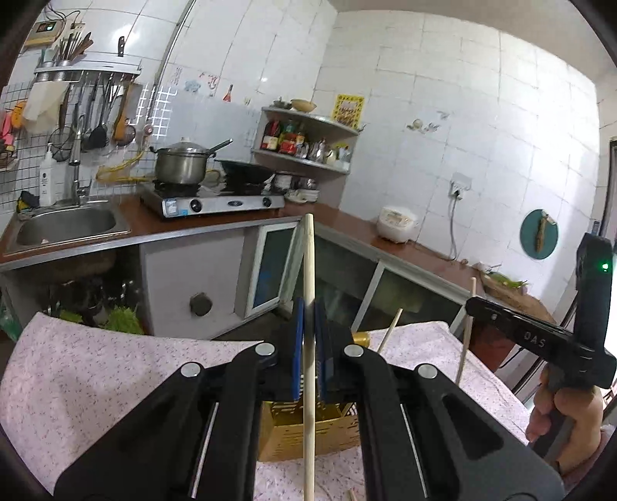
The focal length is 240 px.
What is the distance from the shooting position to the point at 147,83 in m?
0.784

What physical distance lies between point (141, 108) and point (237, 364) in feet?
4.377

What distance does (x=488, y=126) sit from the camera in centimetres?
113.4

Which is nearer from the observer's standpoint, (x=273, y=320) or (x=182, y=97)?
(x=182, y=97)

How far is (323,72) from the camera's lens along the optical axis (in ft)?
5.694

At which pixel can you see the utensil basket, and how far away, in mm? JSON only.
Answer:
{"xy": [283, 442], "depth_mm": 181}

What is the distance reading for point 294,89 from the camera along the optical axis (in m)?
1.652

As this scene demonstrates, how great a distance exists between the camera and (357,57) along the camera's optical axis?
1.541 metres

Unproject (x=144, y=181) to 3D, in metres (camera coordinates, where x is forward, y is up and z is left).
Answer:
(1.023, 0.344, 0.874)

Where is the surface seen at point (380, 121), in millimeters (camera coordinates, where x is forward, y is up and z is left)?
(1579, 946, -549)

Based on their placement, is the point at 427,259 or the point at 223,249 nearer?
the point at 223,249

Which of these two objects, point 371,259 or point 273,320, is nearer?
point 371,259

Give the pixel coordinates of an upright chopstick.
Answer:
(308, 308)

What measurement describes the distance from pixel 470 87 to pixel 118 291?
2.533 meters

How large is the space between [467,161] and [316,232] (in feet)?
3.797

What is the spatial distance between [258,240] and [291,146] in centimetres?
78.5

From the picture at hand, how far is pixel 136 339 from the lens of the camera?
1.035ft

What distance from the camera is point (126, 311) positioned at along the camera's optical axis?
77.0 centimetres

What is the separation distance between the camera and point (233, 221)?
0.999m
